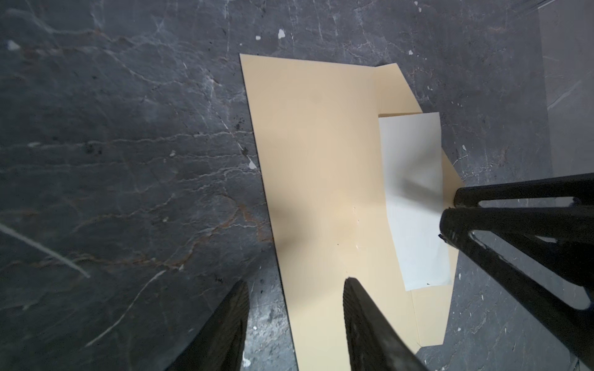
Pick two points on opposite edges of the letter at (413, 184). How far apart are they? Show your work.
Real span: about 13.6 cm
Opposite edges: (409, 115), (421, 288)
Apparent span = sqrt((421 - 409)^2 + (288 - 115)^2) = 173 px
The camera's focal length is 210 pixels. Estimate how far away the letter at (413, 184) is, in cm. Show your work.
Depth = focal length * real span / apparent span = 210 * 13.6 / 173 = 16.5 cm
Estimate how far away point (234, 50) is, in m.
0.112
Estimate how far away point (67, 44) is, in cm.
8.0
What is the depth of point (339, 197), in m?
0.140
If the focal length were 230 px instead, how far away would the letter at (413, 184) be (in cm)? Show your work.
Depth = focal length * real span / apparent span = 230 * 13.6 / 173 = 18.1 cm
